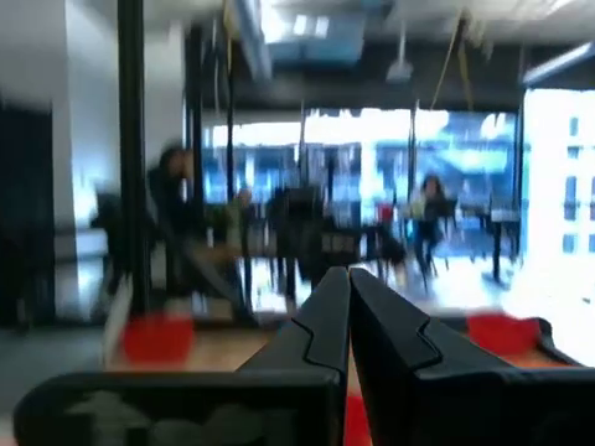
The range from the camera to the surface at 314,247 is 0.63 meters.
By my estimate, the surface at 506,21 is 3.77 meters from the camera.
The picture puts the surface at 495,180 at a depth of 4.05 meters.
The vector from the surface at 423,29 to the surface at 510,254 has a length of 2.45 meters.
